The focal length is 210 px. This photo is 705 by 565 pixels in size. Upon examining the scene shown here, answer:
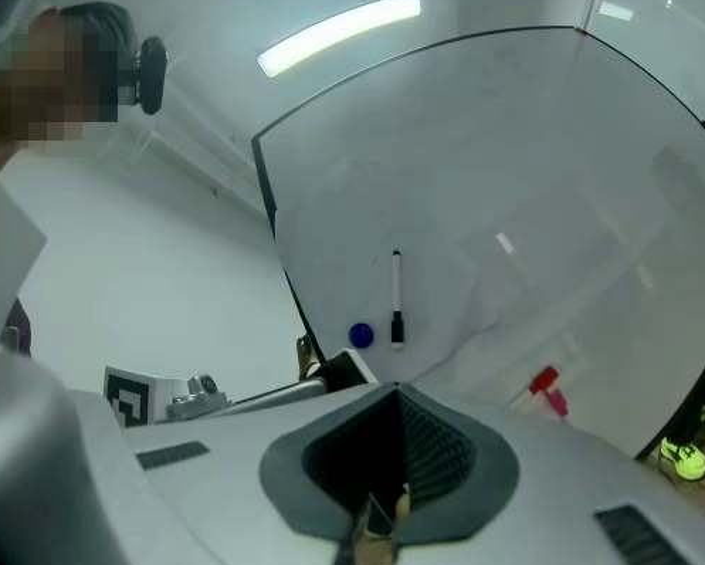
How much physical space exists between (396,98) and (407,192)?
0.240 m

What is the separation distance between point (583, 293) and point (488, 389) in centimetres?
16.3

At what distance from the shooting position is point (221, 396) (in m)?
0.186

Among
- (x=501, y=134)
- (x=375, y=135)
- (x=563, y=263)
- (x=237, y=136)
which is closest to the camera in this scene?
(x=563, y=263)

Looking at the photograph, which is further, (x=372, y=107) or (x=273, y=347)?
(x=273, y=347)

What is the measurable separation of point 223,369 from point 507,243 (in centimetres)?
179.5

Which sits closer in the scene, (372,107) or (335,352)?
(335,352)

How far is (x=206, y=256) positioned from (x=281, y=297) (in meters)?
0.977

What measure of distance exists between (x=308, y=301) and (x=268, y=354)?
6.147 feet

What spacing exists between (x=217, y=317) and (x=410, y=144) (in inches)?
73.00

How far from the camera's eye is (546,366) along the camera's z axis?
0.166m

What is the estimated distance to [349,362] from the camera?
168 mm

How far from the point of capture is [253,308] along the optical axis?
2057 mm

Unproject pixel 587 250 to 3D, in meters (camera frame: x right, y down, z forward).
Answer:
(0.287, -0.039, 0.166)

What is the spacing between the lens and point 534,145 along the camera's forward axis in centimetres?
21.7

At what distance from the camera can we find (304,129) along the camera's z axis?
15.63 inches

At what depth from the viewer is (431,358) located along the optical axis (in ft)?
0.715

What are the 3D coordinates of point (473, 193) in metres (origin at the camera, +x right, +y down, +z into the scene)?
(0.155, -0.118, 0.239)

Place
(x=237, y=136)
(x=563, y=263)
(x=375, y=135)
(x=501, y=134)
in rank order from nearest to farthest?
(x=563, y=263) → (x=501, y=134) → (x=375, y=135) → (x=237, y=136)

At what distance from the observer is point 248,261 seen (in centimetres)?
235.6

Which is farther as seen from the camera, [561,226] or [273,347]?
[273,347]

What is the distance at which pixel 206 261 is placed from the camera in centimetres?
180.0

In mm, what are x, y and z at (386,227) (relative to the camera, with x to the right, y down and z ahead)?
(43, -72, 272)
